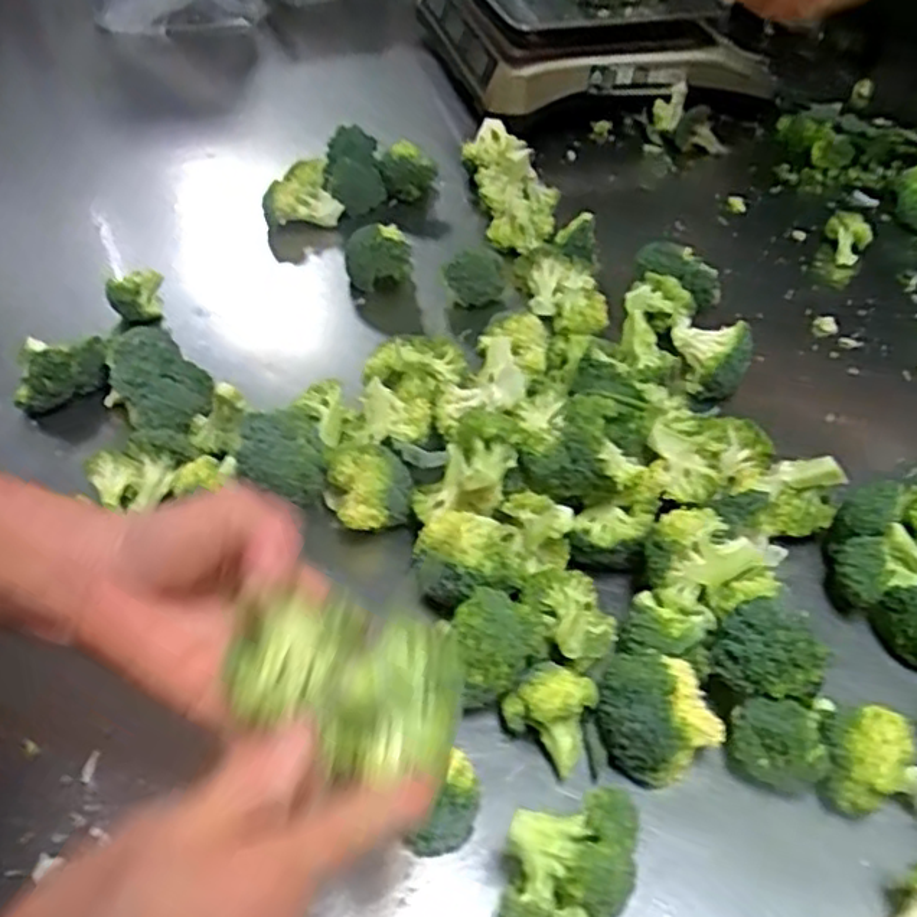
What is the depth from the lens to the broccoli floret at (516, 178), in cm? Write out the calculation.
Opposite edges: (487, 118), (530, 253)
Actual size parallel to the image plane ~ 13.0 cm
Size in the image = sqrt((530 - 487)**2 + (253 - 118)**2) = 142 px
Focal length ~ 850 px
Depth = focal length * actual size / size in the image = 850 * 13.0 / 142 = 77.8 cm
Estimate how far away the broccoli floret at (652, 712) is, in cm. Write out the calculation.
Opposite edges: (658, 654), (658, 788)
Actual size parallel to the image plane ~ 6.8 cm
Size in the image = 788 - 654 = 134 px
Depth = focal length * actual size / size in the image = 850 * 6.8 / 134 = 43.1 cm
